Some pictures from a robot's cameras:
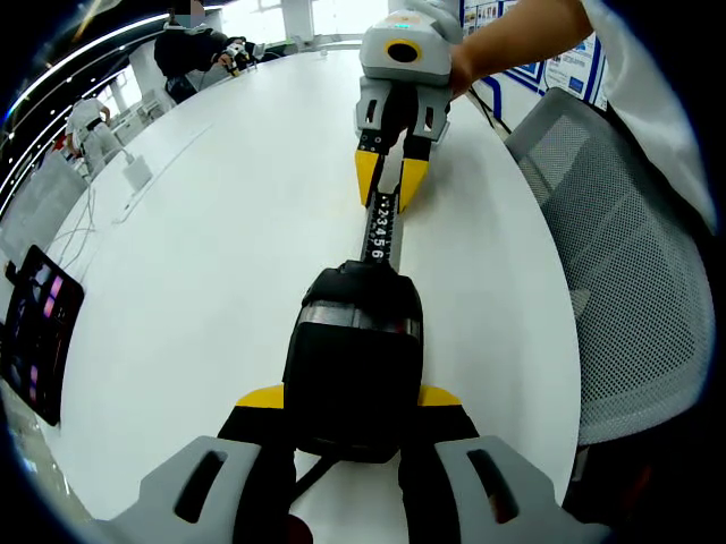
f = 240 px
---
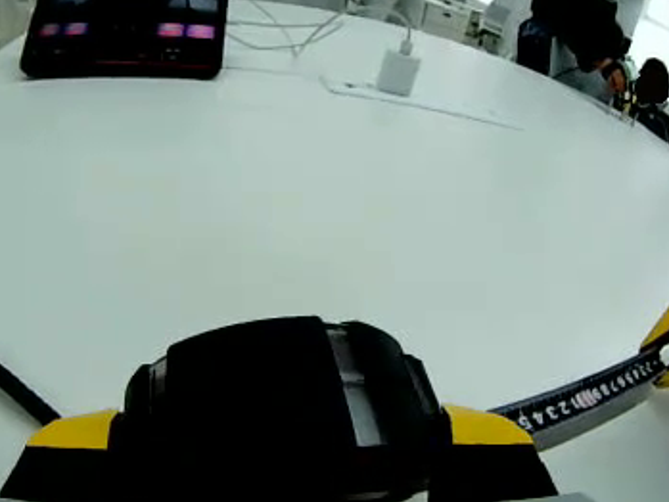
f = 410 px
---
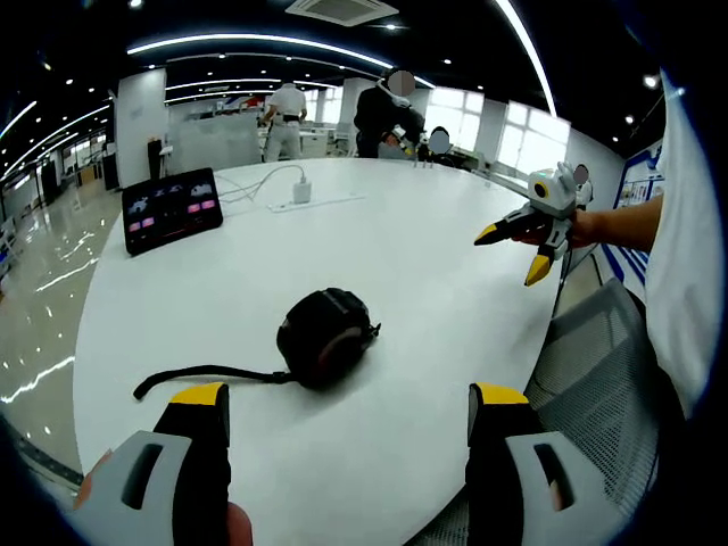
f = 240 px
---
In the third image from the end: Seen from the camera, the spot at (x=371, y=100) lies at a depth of 18.2 cm.
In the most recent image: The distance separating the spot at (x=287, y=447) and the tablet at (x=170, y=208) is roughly 48.5 cm.
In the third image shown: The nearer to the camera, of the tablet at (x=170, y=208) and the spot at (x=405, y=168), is the tablet at (x=170, y=208).
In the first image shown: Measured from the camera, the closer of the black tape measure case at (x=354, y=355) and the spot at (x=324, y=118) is the black tape measure case at (x=354, y=355).
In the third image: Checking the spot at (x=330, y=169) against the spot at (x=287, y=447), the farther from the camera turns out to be the spot at (x=330, y=169).
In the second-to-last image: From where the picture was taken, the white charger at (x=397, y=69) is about 44.9 cm away.
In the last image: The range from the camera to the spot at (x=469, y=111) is 405.0 cm.
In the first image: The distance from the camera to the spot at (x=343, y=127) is 30.6 cm.
